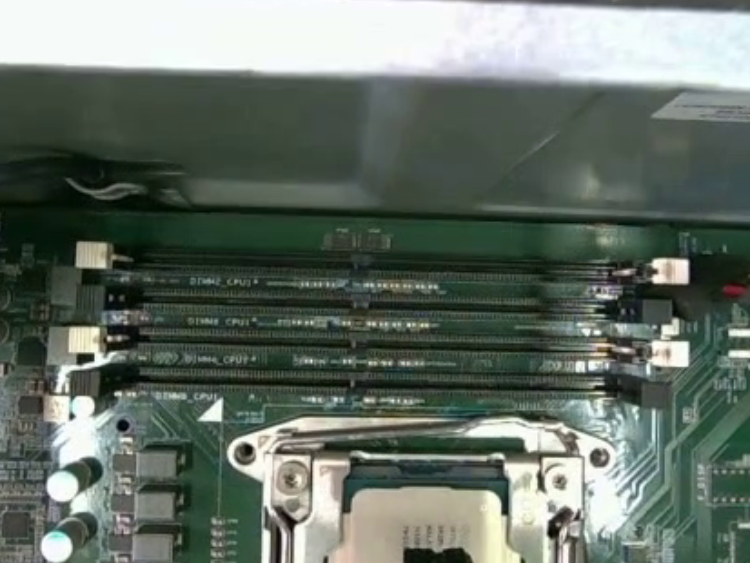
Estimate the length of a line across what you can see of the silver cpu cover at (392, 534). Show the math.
Physical size ≈ 8.1 cm
Endpoints: (264, 534), (580, 534)
Size in pixels = 580 − 264 = 316 px
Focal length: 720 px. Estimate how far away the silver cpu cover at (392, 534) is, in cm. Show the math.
Distance from the camera = focal length × physical size / size in pixels = 720 × 8.1 / 316 = 18.5 cm
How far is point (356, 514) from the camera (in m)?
0.180
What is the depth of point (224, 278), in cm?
18.9
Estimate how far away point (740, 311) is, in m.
0.197
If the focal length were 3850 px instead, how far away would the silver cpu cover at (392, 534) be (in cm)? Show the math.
Distance from the camera = focal length × physical size / size in pixels = 3850 × 8.1 / 316 = 98.7 cm
